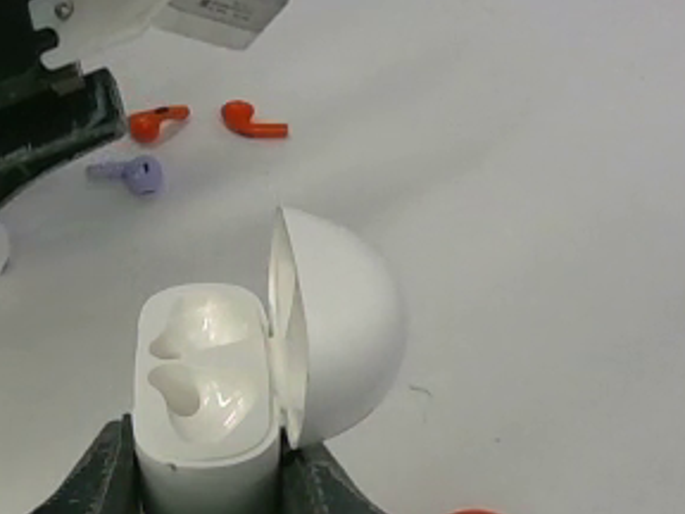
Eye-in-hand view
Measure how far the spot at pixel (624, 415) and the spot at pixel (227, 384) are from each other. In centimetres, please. 28.4
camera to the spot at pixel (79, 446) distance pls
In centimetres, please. 31.7
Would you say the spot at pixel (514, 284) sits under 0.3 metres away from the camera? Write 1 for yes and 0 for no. 0
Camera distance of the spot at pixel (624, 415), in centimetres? 38.0
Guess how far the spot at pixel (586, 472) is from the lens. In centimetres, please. 35.9
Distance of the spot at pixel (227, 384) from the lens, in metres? 0.130
